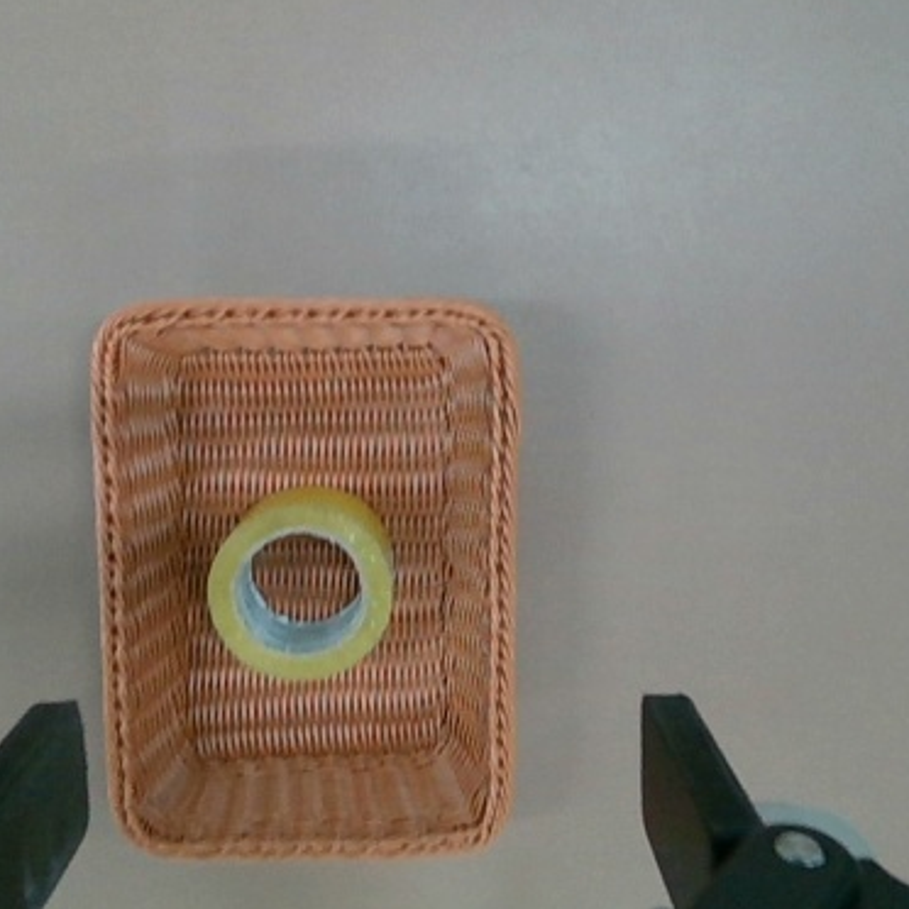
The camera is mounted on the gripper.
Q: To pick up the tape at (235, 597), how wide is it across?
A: 11.0cm
